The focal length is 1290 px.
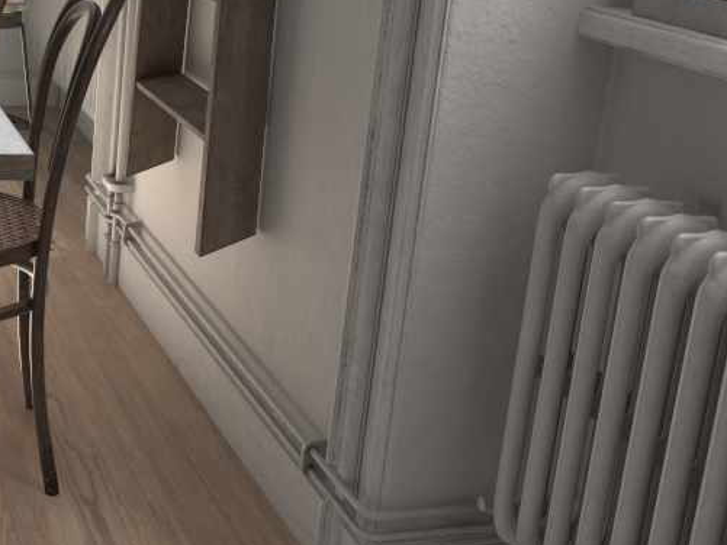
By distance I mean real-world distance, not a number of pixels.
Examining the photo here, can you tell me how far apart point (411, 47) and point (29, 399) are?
1.17 metres

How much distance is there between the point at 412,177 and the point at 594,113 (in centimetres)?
29

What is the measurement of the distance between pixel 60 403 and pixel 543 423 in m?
1.21

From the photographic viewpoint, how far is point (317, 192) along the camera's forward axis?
2.14 m

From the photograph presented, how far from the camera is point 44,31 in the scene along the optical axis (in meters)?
4.65

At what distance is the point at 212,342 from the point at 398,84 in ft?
3.02

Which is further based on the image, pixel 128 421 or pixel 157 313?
pixel 157 313

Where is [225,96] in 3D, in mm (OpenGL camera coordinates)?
(-246, 315, -2274)

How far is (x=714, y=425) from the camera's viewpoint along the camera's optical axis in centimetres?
142

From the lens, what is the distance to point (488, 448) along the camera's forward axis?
6.55 ft

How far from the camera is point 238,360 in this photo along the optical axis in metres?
2.42

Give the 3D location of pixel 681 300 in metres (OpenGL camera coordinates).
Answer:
(0.35, -0.03, -1.48)

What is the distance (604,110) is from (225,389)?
1008 millimetres

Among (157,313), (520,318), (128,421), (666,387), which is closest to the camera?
(666,387)

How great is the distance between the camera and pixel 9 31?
5.03 metres

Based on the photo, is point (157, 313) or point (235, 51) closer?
point (235, 51)

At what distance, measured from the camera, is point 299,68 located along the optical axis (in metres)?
2.20

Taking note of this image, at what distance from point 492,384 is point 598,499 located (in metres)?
0.36

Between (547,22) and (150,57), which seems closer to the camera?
(547,22)

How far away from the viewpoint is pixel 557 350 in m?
1.69

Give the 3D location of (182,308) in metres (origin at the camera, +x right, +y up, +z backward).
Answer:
(-0.39, -0.08, -2.73)

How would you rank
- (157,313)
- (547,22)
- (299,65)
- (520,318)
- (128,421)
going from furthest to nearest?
1. (157,313)
2. (128,421)
3. (299,65)
4. (520,318)
5. (547,22)

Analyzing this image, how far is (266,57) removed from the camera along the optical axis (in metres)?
2.28
